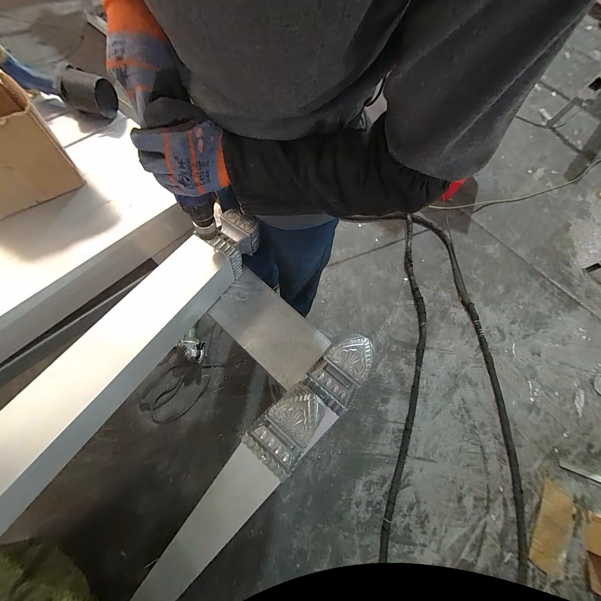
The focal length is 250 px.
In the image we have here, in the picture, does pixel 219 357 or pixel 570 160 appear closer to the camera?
pixel 219 357

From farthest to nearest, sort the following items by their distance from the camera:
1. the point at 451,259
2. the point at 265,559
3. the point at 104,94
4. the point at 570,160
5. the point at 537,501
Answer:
the point at 570,160
the point at 451,259
the point at 537,501
the point at 265,559
the point at 104,94

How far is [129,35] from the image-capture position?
28.8cm

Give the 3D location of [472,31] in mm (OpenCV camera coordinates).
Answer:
(111, -174, 164)

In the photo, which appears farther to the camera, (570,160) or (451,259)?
(570,160)

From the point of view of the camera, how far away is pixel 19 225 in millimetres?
525

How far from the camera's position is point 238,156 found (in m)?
0.35

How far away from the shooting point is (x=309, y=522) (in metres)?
0.97

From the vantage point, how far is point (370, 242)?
4.976 feet

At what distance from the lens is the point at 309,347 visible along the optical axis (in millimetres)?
595

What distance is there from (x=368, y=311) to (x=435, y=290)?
418 millimetres

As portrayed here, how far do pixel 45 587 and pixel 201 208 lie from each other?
1.23m

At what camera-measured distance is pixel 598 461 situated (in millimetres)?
1076

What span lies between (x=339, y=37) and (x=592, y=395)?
5.840 ft

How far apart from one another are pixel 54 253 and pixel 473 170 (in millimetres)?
755

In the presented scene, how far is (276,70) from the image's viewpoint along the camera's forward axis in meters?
0.21

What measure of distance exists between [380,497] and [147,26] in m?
1.42

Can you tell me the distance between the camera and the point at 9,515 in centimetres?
40.4

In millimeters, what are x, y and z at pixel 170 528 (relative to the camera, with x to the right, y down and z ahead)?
(-494, 865, 965)

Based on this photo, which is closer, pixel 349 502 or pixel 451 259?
pixel 349 502

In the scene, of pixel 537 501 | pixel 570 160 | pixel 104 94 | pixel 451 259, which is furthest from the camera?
pixel 570 160

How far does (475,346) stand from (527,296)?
50.6cm

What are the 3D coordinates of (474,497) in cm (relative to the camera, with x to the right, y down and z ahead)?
(70.5, 80.0, 103.0)
